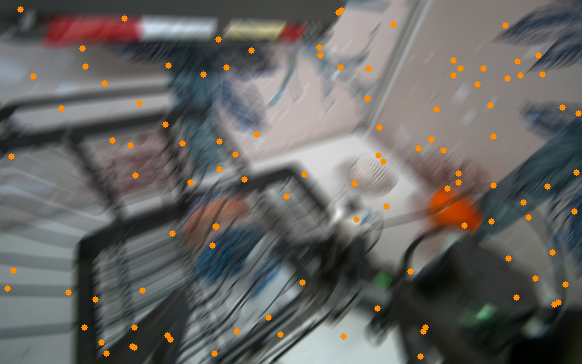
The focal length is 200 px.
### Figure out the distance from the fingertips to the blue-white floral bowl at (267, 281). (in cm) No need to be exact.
16

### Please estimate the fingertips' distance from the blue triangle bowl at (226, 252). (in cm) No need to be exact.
25

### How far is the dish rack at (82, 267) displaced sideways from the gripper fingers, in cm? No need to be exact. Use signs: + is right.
-31

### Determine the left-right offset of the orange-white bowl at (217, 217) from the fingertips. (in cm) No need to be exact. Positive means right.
-11

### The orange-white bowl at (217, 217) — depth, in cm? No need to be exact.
33

